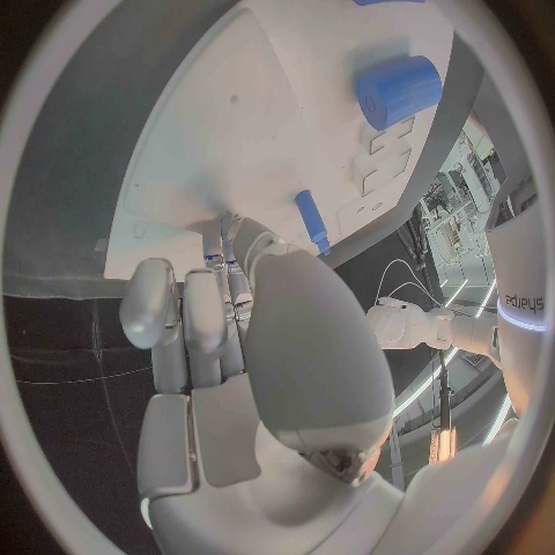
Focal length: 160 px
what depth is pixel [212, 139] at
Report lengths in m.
About 0.075 m
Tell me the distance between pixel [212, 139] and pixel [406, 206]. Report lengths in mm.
About 516 mm
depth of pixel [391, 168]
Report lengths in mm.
About 129 mm
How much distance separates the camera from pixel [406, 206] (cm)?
About 34.0 cm
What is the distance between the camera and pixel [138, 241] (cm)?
About 11.4 cm
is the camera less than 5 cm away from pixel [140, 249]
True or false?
False
